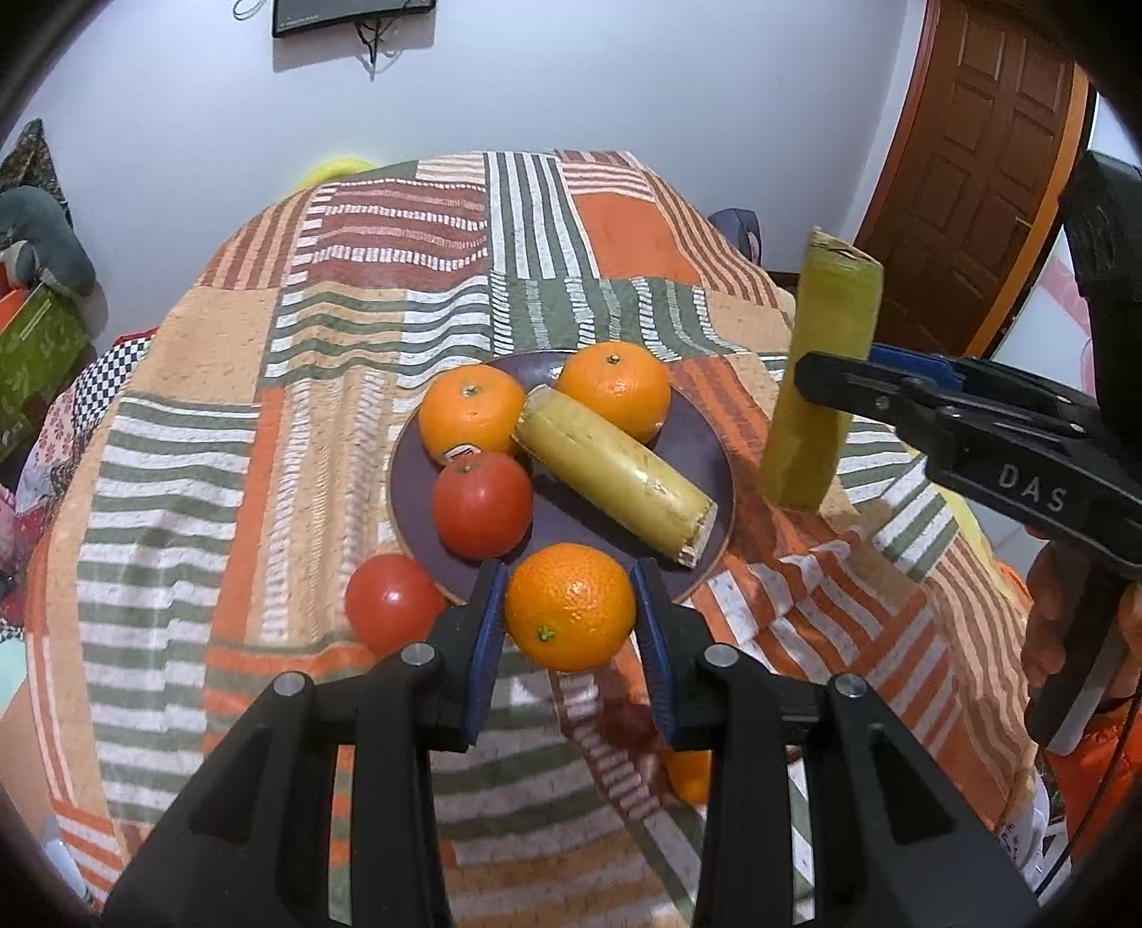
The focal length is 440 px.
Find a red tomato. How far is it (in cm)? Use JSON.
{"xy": [482, 497], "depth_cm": 19.0}
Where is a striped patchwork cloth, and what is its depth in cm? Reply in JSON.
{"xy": [223, 507], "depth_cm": 21.2}
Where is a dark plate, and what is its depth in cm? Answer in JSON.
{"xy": [687, 442], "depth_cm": 26.3}
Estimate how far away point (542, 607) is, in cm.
10.0
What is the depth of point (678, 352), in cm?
34.7
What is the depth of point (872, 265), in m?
0.116
